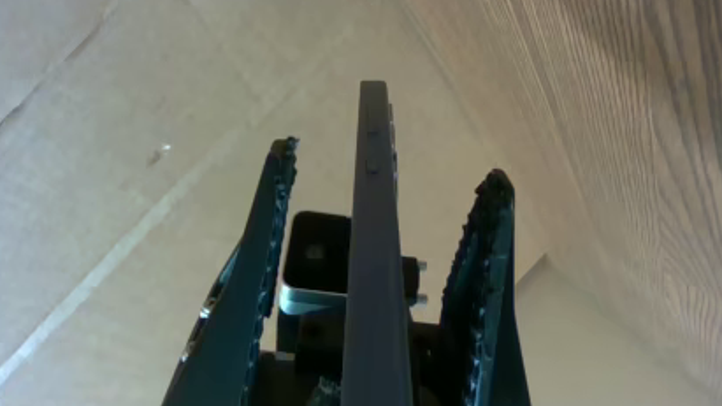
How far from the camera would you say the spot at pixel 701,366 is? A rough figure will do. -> Around 29 in.
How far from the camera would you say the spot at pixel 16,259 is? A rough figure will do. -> Around 17 in.
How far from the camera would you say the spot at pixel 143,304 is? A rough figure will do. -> Around 21 in.
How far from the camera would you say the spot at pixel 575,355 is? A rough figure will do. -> Around 39 in.
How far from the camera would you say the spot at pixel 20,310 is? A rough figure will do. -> Around 18 in.
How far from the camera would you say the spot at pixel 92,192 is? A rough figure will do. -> Around 17 in.
